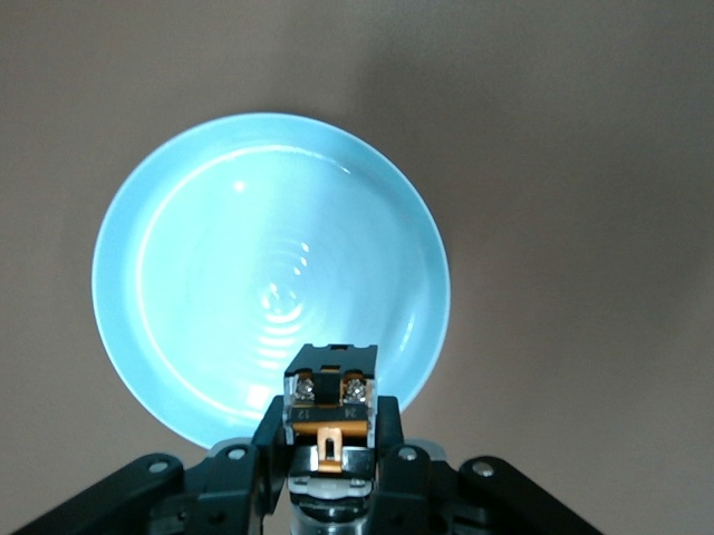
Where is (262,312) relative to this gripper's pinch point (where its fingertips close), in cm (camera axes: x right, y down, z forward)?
(-4.4, -4.0, 7.7)

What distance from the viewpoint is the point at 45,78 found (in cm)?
22.4

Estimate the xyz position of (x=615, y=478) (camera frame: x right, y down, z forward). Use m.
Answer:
(0.160, 0.130, 0.268)

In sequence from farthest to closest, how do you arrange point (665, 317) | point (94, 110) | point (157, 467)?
point (665, 317)
point (94, 110)
point (157, 467)

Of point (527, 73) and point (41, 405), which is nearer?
point (527, 73)

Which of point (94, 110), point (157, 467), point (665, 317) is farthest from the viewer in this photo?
point (665, 317)

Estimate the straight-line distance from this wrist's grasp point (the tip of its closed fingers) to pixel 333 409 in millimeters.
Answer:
42

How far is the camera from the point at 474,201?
23.9 cm

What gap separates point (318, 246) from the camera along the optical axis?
23.6 cm

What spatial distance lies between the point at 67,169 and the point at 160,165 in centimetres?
5.8

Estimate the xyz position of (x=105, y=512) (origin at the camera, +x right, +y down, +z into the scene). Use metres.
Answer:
(-0.055, 0.052, 0.093)

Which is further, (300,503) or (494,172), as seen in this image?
(494,172)

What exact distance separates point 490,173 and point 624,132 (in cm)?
7.6

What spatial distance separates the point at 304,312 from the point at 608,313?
177mm

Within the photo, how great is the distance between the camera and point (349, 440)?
0.13 meters

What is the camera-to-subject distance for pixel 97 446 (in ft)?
0.85

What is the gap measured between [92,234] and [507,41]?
0.811ft

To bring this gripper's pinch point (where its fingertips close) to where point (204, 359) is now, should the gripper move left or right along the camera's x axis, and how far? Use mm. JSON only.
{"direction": "left", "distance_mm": 78}

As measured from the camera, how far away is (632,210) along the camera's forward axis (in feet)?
0.79

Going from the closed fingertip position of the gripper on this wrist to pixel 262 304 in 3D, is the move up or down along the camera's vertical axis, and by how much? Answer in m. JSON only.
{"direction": "up", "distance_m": 0.044}

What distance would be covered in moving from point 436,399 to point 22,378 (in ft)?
0.80

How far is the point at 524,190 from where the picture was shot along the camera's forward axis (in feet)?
0.78

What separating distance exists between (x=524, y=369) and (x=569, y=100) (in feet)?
0.50

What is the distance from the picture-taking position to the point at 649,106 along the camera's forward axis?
0.762ft

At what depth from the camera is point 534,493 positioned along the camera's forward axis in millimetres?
100

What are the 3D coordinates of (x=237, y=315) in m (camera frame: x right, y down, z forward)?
(-0.069, 0.024, 0.241)

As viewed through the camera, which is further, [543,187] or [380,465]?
[543,187]
